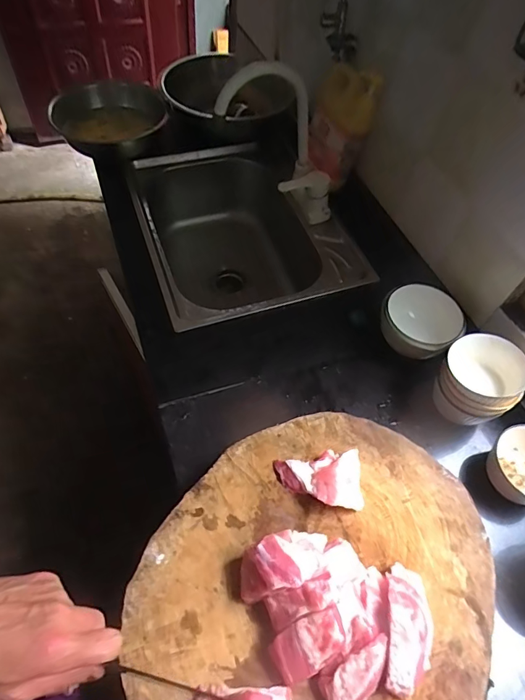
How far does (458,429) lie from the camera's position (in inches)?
25.16

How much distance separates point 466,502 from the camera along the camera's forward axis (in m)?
0.52

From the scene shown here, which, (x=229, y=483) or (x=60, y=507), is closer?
(x=229, y=483)

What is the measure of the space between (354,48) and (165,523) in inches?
38.05

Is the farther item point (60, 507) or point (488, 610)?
point (60, 507)

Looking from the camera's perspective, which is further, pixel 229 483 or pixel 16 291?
pixel 16 291

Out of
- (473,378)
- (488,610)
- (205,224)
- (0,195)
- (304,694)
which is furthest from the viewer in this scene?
(0,195)

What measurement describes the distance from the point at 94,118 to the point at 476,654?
1166 mm

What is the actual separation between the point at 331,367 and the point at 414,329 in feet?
0.55

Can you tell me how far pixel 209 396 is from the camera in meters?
0.66

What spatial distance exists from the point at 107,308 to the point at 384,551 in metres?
1.33

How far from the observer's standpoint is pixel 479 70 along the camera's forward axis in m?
0.66

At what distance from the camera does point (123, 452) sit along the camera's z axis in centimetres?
134.8

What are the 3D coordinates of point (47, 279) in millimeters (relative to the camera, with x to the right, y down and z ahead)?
(-770, -251, 1518)

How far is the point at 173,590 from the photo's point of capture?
451mm

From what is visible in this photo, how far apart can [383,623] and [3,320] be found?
1515mm

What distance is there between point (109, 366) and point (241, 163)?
2.625 ft

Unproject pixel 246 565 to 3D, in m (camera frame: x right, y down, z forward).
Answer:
(-0.016, 0.223, 0.439)

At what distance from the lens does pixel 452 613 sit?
0.46m

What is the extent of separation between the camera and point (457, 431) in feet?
2.10

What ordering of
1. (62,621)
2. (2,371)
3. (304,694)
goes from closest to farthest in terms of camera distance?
1. (62,621)
2. (304,694)
3. (2,371)

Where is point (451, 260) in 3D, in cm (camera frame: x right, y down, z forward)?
(34.0, -16.1, 76.5)

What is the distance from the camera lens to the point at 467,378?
0.61 m
